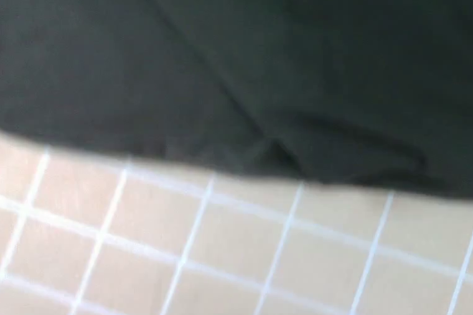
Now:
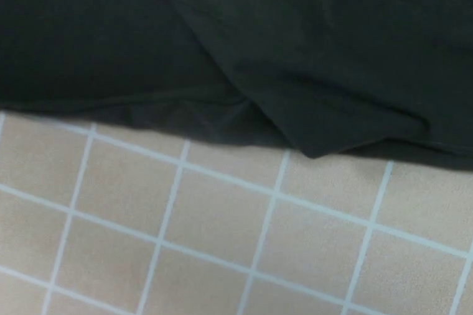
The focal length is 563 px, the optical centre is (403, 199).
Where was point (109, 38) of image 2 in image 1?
[150, 83]
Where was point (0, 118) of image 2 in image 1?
[46, 149]
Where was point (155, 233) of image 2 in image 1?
[179, 255]
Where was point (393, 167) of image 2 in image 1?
[394, 197]
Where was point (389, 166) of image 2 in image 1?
[390, 196]
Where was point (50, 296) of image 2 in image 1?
[75, 311]
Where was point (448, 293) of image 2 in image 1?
[442, 308]
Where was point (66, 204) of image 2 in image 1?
[98, 227]
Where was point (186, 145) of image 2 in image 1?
[212, 178]
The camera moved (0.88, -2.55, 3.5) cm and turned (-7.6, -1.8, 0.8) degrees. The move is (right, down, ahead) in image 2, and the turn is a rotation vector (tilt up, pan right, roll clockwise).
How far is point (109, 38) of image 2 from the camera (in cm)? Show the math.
In image 1: (150, 83)
Lens distortion: small
Corrected for the turn = (150, 83) rotated by (7.6, 1.8, -0.8) degrees = (160, 8)
Disparity in x = 160 − 109 = 51 px
Pixels from centre = 160 − 403 = -243 px
Depth = (focal length × move right − pixels from centre × move ahead) ÷ disparity = (563 × 0.88 − (-243) × 3.5) ÷ 51 = (495.44 − (-850.5)) ÷ 51 = 1345.94 ÷ 51 = 26.4 cm
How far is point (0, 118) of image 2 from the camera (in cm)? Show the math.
In image 1: (46, 149)
Lens distortion: small
Corrected for the turn = (46, 149) rotated by (7.6, 1.8, -0.8) degrees = (62, 79)
Disparity in x = 62 − 0 = 62 px
Pixels from centre = 62 − 403 = -341 px
Depth = (focal length × move right − pixels from centre × move ahead) ÷ disparity = (563 × 0.88 − (-341) × 3.5) ÷ 62 = (495.44 − (-1193.5)) ÷ 62 = 1688.94 ÷ 62 = 27.2 cm
